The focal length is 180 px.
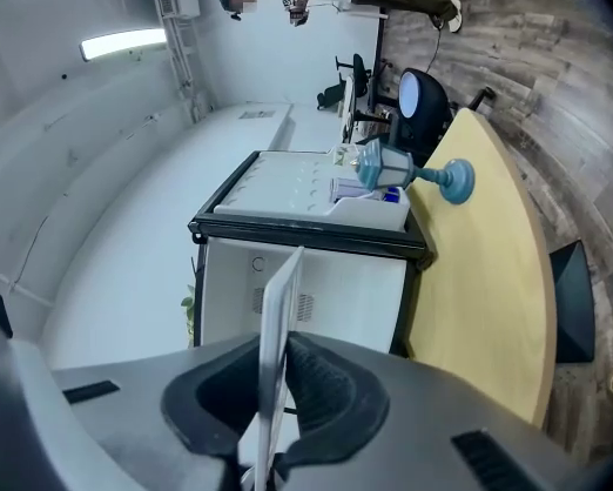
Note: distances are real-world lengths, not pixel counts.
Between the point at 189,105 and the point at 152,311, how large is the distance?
2831 mm

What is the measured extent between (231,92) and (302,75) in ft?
3.834

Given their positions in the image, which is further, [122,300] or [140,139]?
[140,139]

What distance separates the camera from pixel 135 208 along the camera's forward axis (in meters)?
1.143

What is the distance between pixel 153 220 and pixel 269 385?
5.142ft

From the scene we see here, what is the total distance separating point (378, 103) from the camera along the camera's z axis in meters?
0.945

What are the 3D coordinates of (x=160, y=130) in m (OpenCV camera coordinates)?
(-1.774, -1.439, 1.531)

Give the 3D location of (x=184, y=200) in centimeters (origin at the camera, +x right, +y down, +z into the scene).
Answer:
(-96.3, -36.3, 120.0)

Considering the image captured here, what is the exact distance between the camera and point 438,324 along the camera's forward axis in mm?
246

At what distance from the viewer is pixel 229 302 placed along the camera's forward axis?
463 millimetres

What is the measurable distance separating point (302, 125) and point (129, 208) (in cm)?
219.7

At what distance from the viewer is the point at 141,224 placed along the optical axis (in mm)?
1055

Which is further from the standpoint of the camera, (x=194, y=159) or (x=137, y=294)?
(x=194, y=159)

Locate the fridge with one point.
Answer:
[311,254]

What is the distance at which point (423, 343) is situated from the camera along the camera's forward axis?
270 millimetres

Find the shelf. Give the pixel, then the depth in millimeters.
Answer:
(276,335), 81 millimeters

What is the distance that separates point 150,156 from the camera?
1509 millimetres

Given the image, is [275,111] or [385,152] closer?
[385,152]

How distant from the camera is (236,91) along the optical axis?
7.142 feet
